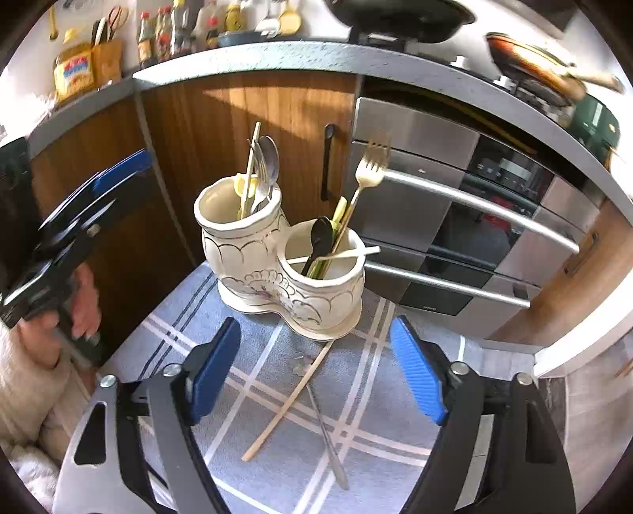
### Find the depth of the point at [432, 86].
Approximately 23.8 cm.

### closer one? the point at [180, 308] / the point at [300, 422]
The point at [300, 422], it seems.

### Does the point at [441, 77] appear closer to the camera than the point at [256, 53] in this picture?
Yes.

### Which is further into the scene, the point at [207, 300] or the point at [378, 233]?
The point at [378, 233] is further away.

